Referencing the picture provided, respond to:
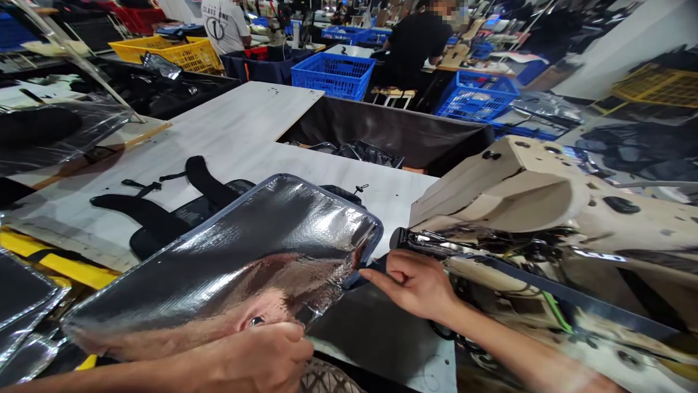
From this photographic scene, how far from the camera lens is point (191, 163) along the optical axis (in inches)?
22.02

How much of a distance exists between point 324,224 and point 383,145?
1421 millimetres

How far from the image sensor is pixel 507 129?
2.09 metres

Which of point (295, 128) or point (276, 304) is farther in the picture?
point (295, 128)

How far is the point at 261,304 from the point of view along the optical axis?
0.24 meters

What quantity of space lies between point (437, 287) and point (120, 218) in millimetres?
737

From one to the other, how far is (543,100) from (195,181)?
3035 millimetres

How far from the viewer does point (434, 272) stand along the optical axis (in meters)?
0.26

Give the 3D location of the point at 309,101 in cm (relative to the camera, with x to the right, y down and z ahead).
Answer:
(-26.3, -82.0, 110.0)

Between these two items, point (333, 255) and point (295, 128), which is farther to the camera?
point (295, 128)

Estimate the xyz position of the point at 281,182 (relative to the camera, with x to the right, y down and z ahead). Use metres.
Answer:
(-0.134, -0.035, 0.329)

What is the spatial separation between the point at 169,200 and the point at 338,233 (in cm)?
54.9

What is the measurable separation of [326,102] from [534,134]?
2.07 metres

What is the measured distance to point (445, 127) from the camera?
1.34m

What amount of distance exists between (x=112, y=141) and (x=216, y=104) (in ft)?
2.01

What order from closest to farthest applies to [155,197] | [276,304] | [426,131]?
1. [276,304]
2. [155,197]
3. [426,131]

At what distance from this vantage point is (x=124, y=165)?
0.49 meters

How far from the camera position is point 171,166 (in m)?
0.53

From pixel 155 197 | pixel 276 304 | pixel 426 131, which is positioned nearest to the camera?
pixel 276 304

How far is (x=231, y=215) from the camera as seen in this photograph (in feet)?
0.90

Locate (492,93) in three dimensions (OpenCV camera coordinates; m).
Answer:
(1.204, -1.183, 1.771)

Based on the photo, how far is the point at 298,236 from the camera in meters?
0.27

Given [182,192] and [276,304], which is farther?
[182,192]
